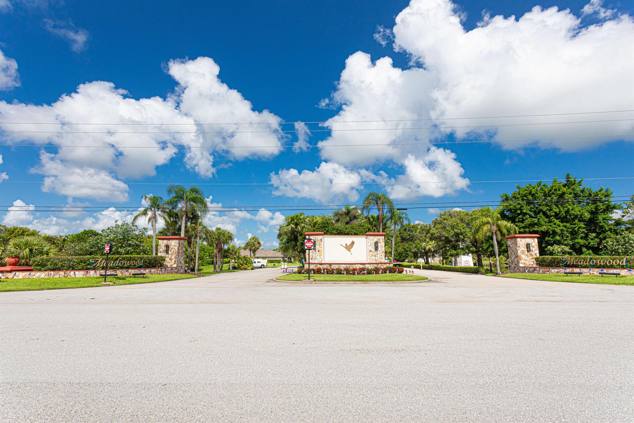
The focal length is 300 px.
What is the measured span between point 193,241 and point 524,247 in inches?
1628

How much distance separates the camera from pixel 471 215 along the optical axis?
149ft

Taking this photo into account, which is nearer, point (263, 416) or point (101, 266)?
point (263, 416)

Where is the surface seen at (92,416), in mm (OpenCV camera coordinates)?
(-2176, 1982, 2916)

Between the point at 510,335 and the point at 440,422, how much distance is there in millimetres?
3913

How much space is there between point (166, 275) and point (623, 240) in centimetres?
4108

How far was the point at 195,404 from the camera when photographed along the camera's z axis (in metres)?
3.14

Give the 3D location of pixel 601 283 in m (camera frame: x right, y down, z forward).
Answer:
(16.99, 4.27, 17.98)

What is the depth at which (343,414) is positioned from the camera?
2.93m

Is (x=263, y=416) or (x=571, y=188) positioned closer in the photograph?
(x=263, y=416)

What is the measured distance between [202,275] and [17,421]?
34.0 meters

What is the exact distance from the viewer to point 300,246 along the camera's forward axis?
131ft

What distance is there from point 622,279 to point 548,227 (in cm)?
1595

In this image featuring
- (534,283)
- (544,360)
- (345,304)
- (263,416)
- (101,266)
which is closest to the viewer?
(263,416)

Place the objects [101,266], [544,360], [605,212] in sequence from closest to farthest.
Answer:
[544,360]
[101,266]
[605,212]

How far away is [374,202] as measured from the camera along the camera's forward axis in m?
44.8

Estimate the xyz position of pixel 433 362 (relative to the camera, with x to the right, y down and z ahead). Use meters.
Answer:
(1.68, 2.17, 4.34)

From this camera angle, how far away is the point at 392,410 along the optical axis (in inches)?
118

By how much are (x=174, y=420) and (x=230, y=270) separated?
5128cm

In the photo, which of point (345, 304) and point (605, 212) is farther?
point (605, 212)

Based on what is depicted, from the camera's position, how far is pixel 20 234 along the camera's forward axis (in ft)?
183

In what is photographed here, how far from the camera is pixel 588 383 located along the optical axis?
11.8ft

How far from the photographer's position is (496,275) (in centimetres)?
2952
